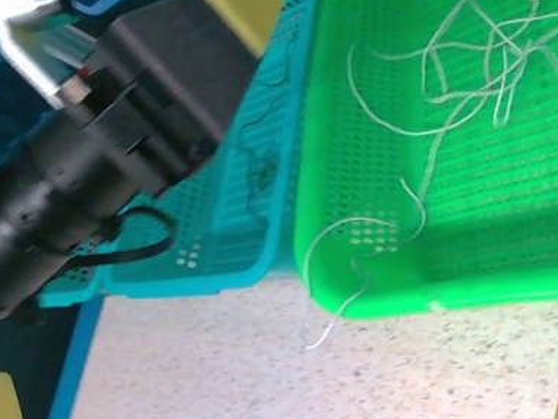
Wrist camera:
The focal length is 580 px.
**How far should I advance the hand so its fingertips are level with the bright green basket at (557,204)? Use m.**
around 0.263 meters

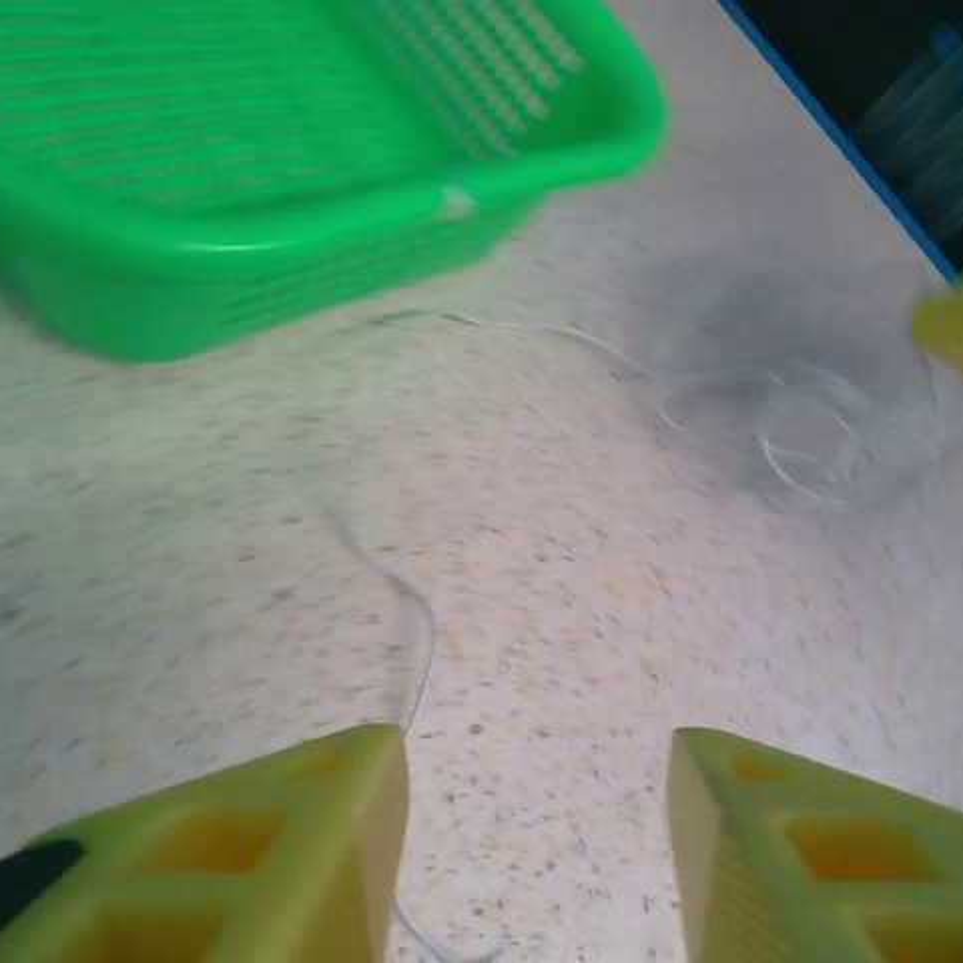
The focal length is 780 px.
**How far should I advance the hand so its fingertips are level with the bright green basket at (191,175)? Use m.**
around 0.248 meters

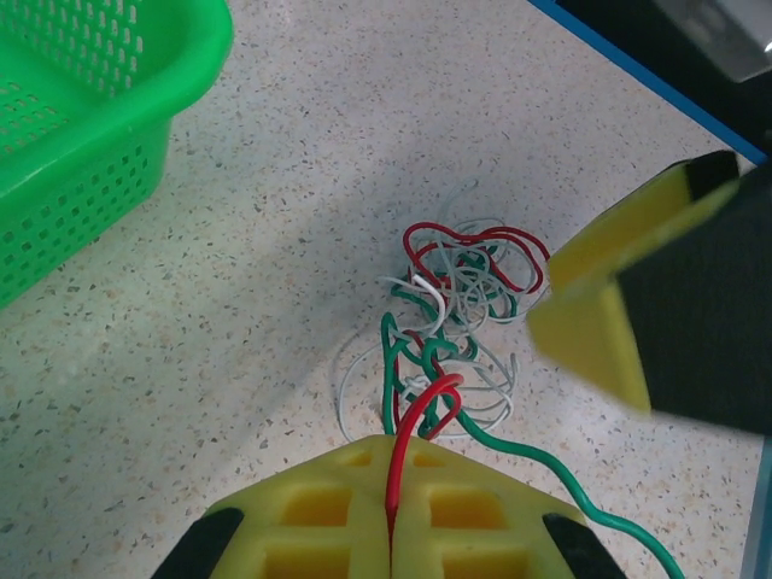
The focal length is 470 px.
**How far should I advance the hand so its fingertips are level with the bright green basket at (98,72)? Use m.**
around 0.197 meters

